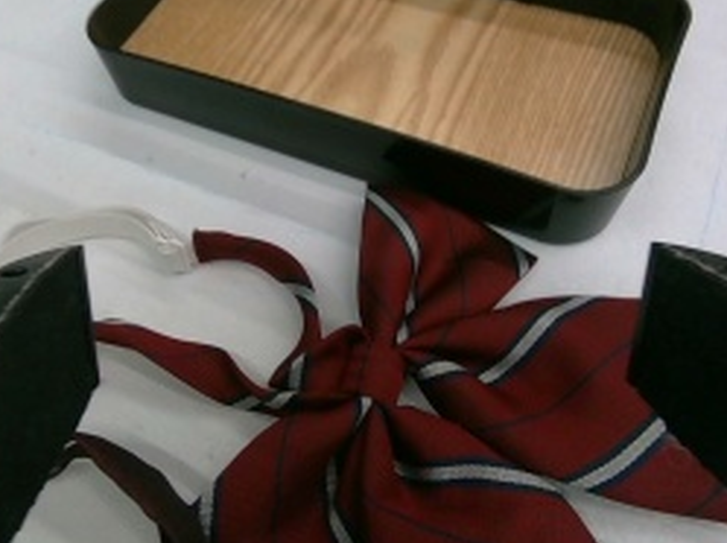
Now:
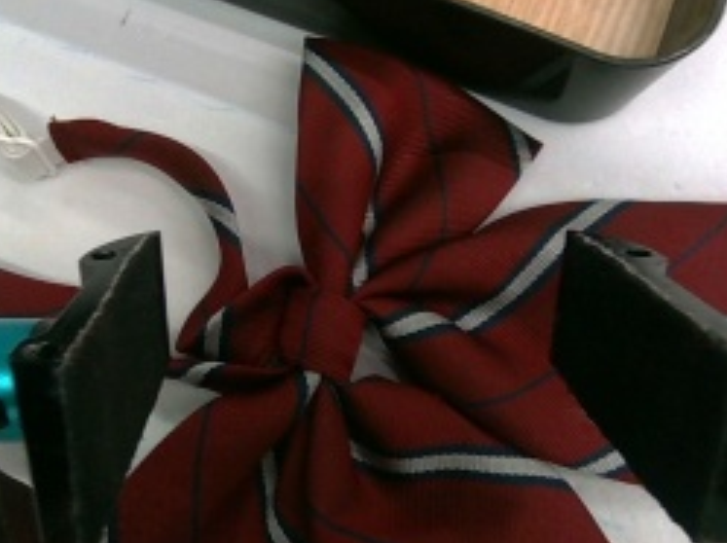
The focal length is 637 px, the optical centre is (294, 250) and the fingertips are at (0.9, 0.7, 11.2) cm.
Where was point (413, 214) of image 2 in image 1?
[441, 299]
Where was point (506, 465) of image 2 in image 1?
[511, 476]
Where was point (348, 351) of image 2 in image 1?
[393, 386]
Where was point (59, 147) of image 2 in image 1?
[196, 250]
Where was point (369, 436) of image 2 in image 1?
[408, 448]
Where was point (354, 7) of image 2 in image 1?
[403, 167]
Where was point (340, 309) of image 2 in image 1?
[387, 356]
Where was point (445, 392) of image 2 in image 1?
[463, 420]
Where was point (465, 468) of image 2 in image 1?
[480, 477]
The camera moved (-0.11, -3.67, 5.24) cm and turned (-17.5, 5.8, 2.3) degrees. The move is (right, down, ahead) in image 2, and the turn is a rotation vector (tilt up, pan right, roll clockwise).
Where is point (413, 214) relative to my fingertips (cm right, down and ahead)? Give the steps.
In image 1: (441, 299)
Lens distortion: small
Corrected for the turn = (441, 299) rotated by (17.5, -5.8, -2.3) degrees = (375, 98)
Disparity in y = 98 - 214 = -116 px
Pixels from centre = 98 - 250 = -152 px
Depth = (focal length * move down - pixels from centre * move ahead) / disparity = (637 * (-3.67) - (-152) * 5.24) / (-116) = (-2337.79 - (-796.48)) / (-116) = -1541.31 / (-116) = 13.3 cm
Right of the camera = (x - centre x) * depth / focal length = (413 - 294) * 13.3 / 637 = 2.5 cm
Down from the camera = (y - centre y) * depth / focal length = (214 - 250) * 13.3 / 637 = -0.8 cm
Offset = (right, down, depth) - fingertips = (2.5, -0.8, 13.3) - (0.9, 0.7, 11.2) = (1.6, -1.5, 2.1) cm
Between the fingers? no
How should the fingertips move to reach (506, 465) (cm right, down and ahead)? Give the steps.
In image 1: (511, 476)
Lens distortion: small
Corrected for the turn = (511, 476) rotated by (17.5, -5.8, -2.3) degrees = (436, 263)
Disparity in y = 263 - 465 = -202 px
Pixels from centre = 263 - 250 = 13 px
Depth = (focal length * move down - pixels from centre * move ahead) / disparity = (637 * (-3.67) - 13 * 5.24) / (-202) = (-2337.79 - 68.12) / (-202) = -2405.91 / (-202) = 11.9 cm
Right of the camera = (x - centre x) * depth / focal length = (506 - 294) * 11.9 / 637 = 4.0 cm
Down from the camera = (y - centre y) * depth / focal length = (465 - 250) * 11.9 / 637 = 4.0 cm
Offset = (right, down, depth) - fingertips = (4.0, 4.0, 11.9) - (0.9, 0.7, 11.2) = (3.1, 3.3, 0.7) cm
Between the fingers? no
